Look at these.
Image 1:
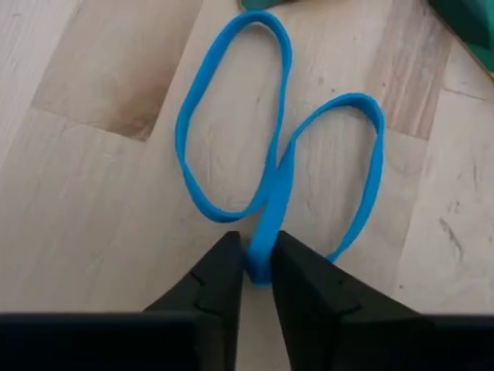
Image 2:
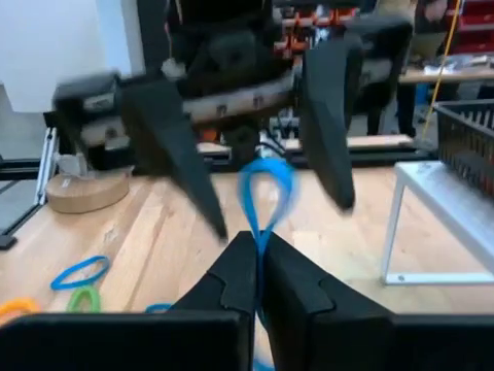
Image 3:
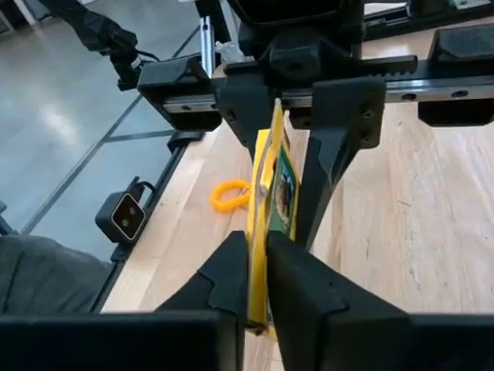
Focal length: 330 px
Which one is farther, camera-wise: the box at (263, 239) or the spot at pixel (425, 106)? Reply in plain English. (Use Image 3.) The spot at pixel (425, 106) is the more distant one.
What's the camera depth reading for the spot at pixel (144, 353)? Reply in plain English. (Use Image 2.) 3.5 cm from the camera.
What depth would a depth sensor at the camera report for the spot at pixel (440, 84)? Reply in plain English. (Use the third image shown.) About 16.0 cm from the camera.
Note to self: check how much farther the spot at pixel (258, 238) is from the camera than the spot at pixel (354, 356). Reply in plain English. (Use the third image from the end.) It's 5.1 cm deeper.
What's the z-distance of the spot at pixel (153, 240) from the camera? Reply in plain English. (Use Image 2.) 46.7 cm or so.
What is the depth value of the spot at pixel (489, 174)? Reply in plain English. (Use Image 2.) Somewhere near 25.1 cm.
